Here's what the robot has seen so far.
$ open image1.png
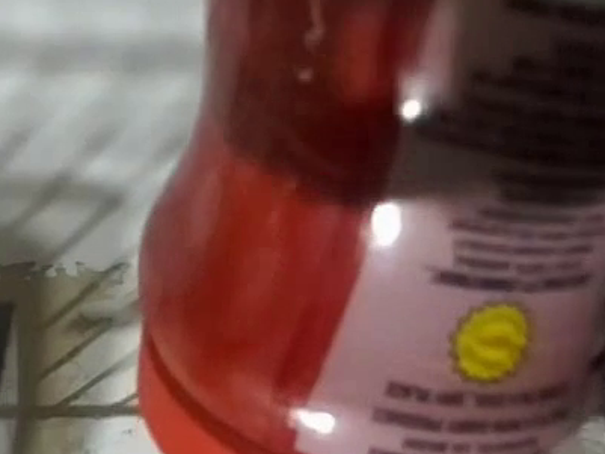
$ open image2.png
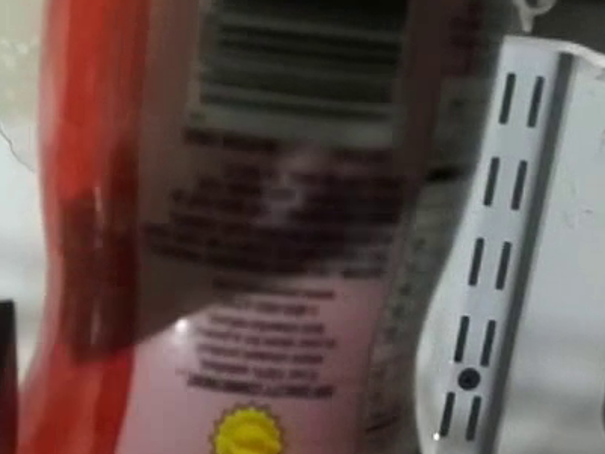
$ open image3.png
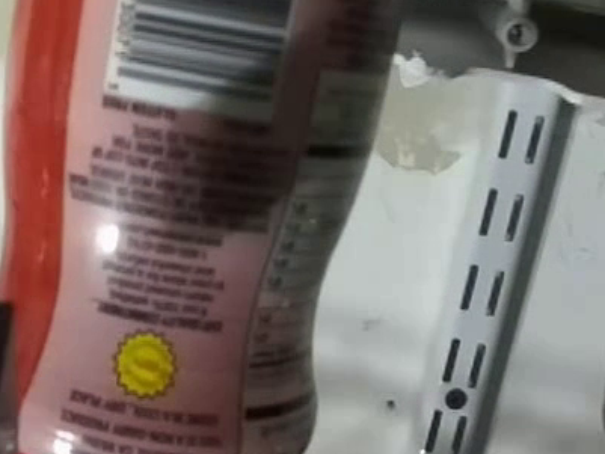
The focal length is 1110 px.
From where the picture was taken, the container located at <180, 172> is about 7.1 in away.
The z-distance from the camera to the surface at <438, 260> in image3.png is 19.1 in.
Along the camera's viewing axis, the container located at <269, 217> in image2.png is 6.0 in out.
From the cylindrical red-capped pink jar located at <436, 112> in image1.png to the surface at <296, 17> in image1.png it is 0.8 in.
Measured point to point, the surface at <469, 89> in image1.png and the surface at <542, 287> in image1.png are 1.2 in apart.
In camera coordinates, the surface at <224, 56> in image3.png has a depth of 6.9 in.
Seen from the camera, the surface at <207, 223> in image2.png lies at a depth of 6.0 in.
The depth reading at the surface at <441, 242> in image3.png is 19.1 in.
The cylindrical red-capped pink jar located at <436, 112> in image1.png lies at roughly 5.2 in from the camera.
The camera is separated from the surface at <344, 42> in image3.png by 7.3 in.
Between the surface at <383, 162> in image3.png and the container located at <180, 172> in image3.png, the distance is 12.0 in.
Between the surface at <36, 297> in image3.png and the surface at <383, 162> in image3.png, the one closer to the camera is the surface at <36, 297> in image3.png.
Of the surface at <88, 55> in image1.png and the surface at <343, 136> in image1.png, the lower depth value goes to the surface at <343, 136> in image1.png.
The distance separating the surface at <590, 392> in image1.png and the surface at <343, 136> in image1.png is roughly 2.1 in.
